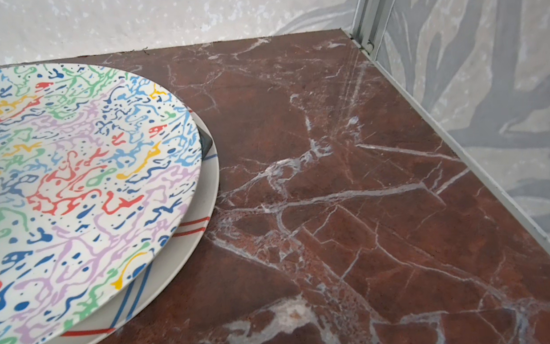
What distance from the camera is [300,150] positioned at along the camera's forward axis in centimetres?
26.2

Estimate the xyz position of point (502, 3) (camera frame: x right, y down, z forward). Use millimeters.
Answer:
(197, -135, 305)

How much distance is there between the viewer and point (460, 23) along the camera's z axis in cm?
34.5

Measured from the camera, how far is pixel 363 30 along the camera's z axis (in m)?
0.452

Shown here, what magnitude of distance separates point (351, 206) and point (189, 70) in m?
0.229

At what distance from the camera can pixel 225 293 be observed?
6.75 inches

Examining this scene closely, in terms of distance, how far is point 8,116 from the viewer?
0.225 m

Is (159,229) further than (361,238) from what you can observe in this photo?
No

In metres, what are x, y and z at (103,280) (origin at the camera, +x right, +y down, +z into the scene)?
(-0.085, 0.050, 0.136)

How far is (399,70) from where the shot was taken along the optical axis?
43.4 centimetres

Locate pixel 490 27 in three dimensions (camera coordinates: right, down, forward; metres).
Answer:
(0.196, -0.121, 0.316)

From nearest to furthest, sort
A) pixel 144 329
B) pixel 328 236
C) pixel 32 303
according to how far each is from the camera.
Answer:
pixel 32 303 → pixel 144 329 → pixel 328 236

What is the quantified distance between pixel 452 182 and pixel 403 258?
8.5cm

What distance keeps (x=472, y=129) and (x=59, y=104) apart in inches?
15.59

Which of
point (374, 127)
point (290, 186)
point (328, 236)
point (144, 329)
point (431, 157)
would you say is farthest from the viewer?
point (374, 127)

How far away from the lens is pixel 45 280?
137 mm

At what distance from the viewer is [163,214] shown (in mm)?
169

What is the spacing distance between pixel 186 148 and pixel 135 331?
0.375ft

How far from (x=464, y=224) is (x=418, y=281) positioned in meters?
0.061

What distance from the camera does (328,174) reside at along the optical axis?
245mm

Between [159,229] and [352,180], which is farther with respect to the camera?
[352,180]

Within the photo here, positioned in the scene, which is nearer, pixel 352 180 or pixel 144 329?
pixel 144 329

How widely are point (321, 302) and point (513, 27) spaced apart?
0.931 ft
